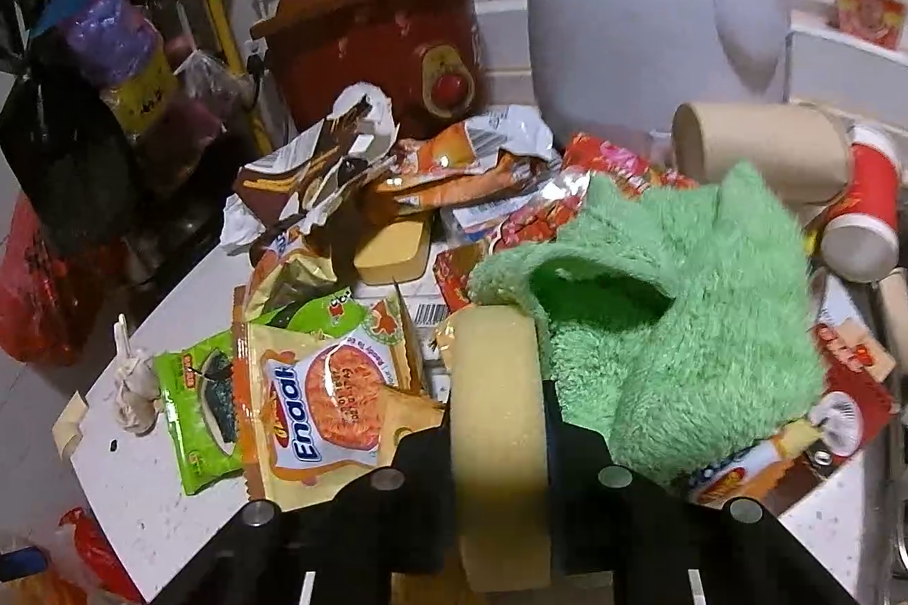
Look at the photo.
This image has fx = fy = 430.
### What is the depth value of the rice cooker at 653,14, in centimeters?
19.4 cm

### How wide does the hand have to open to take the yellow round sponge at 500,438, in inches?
0.8 in

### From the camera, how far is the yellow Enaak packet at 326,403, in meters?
0.156 m

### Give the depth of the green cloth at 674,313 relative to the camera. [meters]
0.098 m

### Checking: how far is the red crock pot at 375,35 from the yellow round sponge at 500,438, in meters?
0.330 m

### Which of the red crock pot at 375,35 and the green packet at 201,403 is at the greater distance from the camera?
The red crock pot

